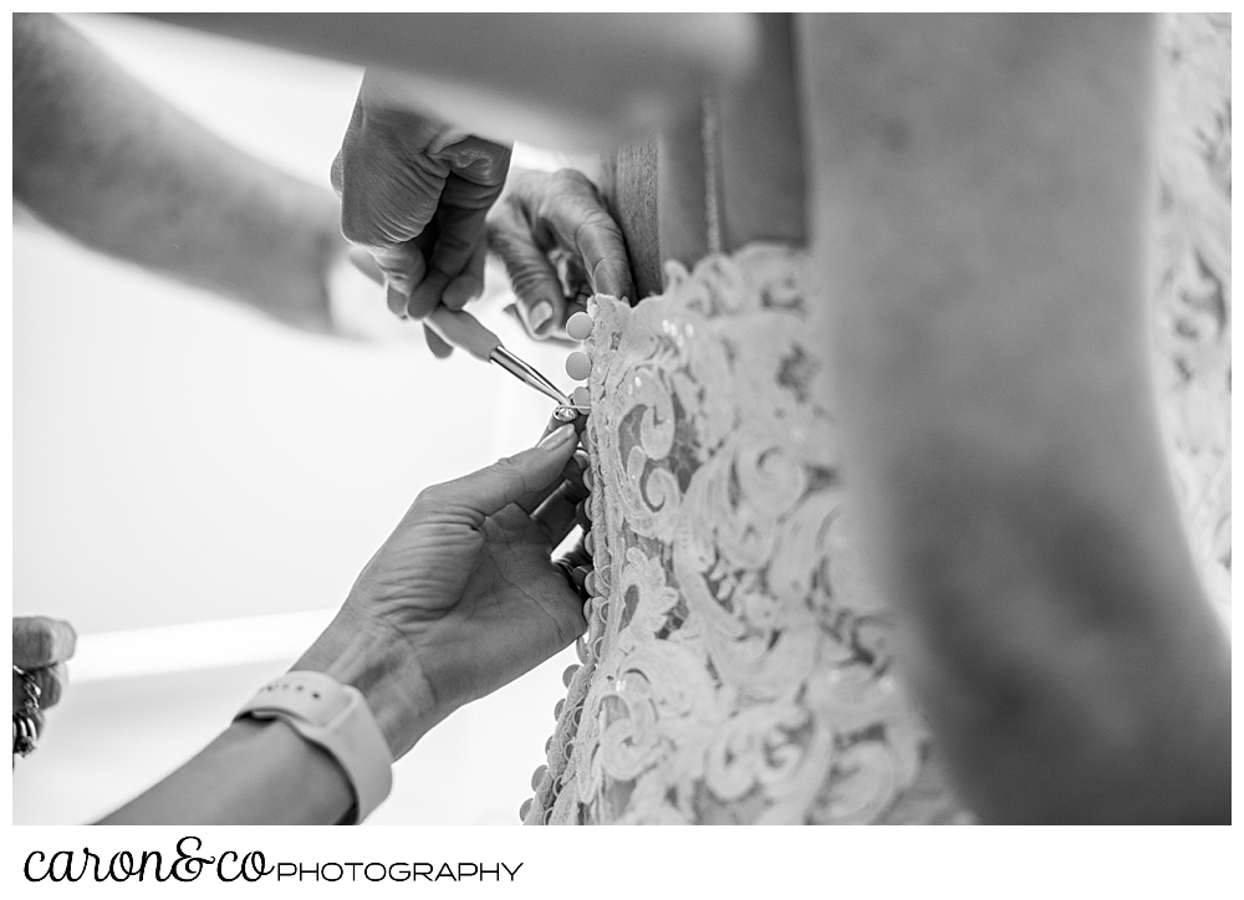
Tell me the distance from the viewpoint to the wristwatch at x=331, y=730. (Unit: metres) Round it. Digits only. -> 0.63
